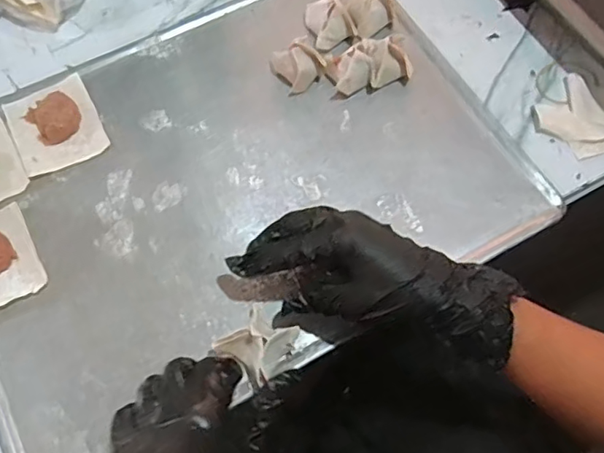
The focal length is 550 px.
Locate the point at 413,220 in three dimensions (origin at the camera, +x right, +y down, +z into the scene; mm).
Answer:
(89, -5, 448)

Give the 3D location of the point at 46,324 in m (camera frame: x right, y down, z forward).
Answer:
(-0.192, 0.073, 0.409)

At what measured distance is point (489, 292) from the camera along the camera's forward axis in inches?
13.69

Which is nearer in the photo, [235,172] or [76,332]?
[76,332]

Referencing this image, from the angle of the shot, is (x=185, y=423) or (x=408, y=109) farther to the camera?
(x=408, y=109)

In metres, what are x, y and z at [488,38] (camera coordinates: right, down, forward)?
(0.174, -0.177, 0.517)

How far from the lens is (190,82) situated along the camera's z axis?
489 millimetres

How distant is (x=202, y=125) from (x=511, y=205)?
0.871 ft

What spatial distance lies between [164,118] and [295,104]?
0.382 ft

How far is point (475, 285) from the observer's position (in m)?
0.354

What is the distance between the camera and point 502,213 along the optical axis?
0.448 meters

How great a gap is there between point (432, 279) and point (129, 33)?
366 mm

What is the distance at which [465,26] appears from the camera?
20.55 inches

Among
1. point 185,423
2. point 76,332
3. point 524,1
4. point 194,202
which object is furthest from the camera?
point 524,1

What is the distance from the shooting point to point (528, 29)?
51.6 cm

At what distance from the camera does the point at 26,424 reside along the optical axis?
1.259ft

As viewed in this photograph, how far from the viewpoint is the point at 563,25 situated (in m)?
0.490

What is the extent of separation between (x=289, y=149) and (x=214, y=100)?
0.272 ft

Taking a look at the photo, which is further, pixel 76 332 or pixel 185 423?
pixel 76 332

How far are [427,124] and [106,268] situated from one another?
29.2 cm

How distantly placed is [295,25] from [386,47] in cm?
10.1

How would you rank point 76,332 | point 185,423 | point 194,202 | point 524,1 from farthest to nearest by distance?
point 524,1 → point 194,202 → point 76,332 → point 185,423

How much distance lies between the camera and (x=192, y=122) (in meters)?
0.477
